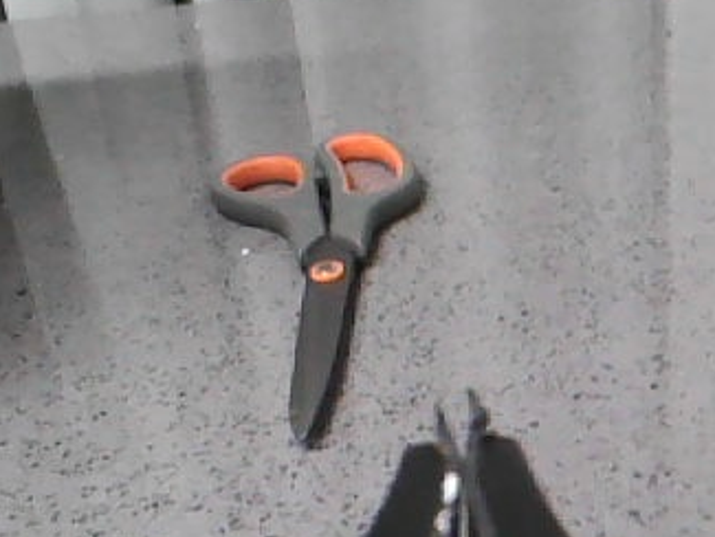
**Question:** In this photo, does the surface at (520,148) lie less than 30 inches from the point the shot was taken from?
**Answer:** Yes.

**Question:** In this photo, does the surface at (434,155) lie less than 23 inches from the point the shot was taken from?
**Answer:** Yes.

**Question:** In this photo, does the surface at (414,300) lie less than 29 inches from the point the shot was taken from?
**Answer:** Yes.

**Question:** In this photo, does the surface at (348,5) lie less than 10 inches from the point the shot was taken from?
**Answer:** No.

**Question:** In this photo, does the surface at (91,311) lie less than 7.4 inches from the point the shot was taken from?
**Answer:** No.

**Question:** In this photo, does the surface at (163,201) lie less than 30 inches from the point the shot was taken from?
**Answer:** Yes.

**Question:** What distance is the surface at (656,183) from the camera at?
**Answer:** 15.6 inches.

**Question:** what is distance between the surface at (163,201) and the surface at (414,300)
**Answer:** 5.5 inches.

